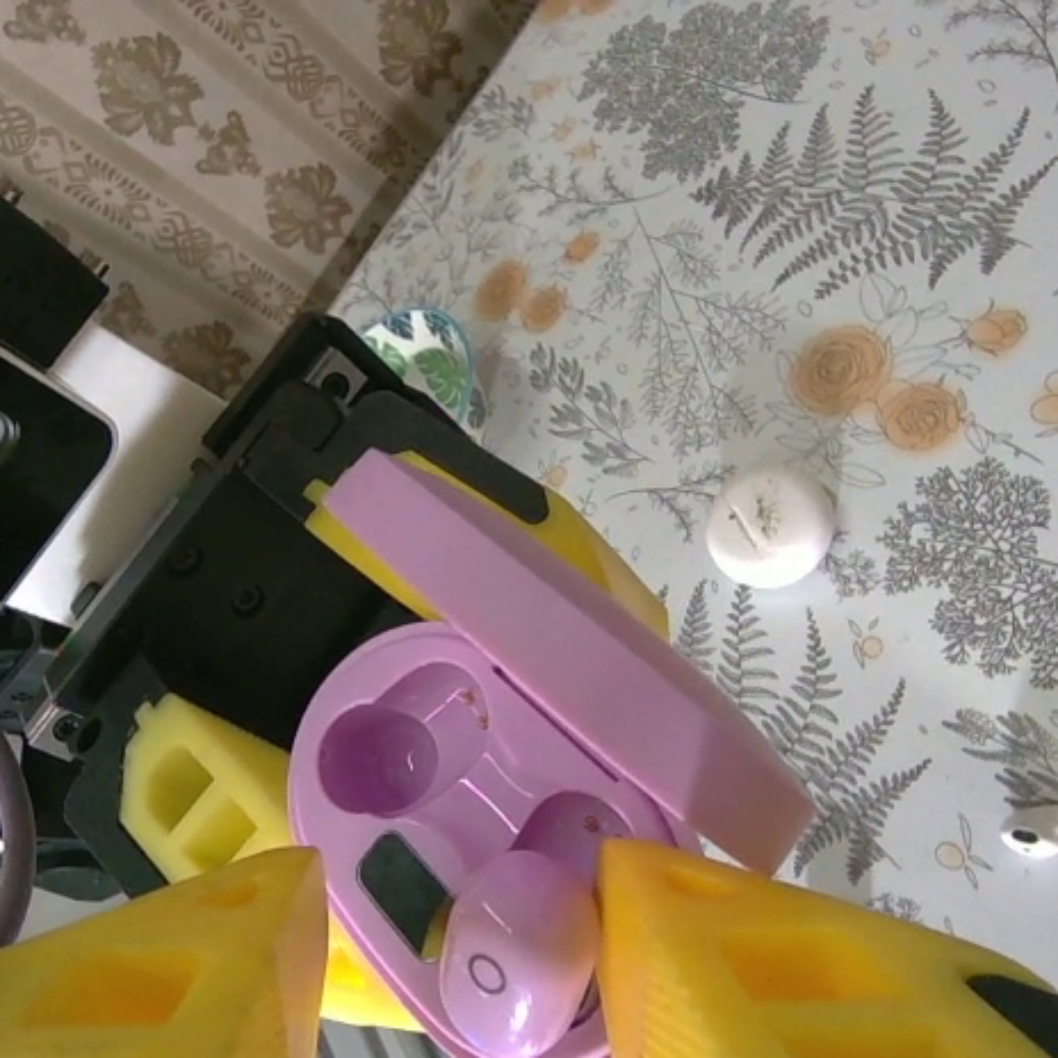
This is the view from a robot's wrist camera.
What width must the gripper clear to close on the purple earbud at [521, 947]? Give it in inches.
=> About 0.6 inches
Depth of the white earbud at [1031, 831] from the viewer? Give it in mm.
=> About 263 millimetres
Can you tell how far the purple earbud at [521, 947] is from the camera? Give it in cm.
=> About 9.1 centimetres
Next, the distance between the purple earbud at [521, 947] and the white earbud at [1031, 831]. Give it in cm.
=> About 24.2 centimetres
